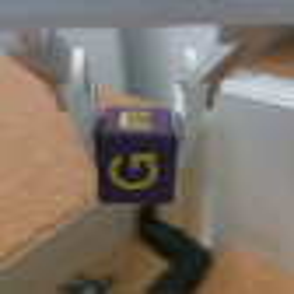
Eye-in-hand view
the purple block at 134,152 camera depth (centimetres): 17
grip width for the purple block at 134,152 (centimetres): 4
